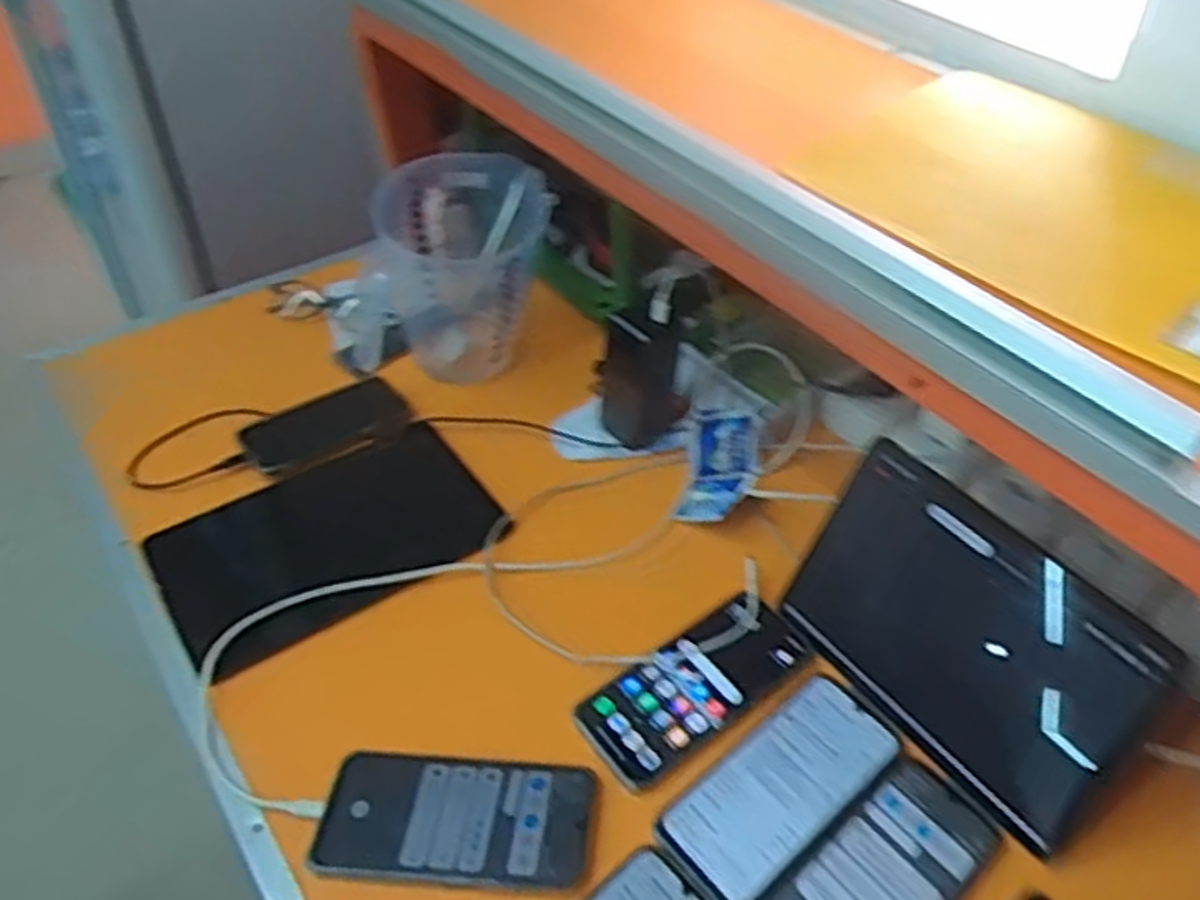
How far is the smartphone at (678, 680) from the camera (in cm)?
70.7
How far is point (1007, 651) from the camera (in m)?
0.666
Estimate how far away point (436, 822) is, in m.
0.625
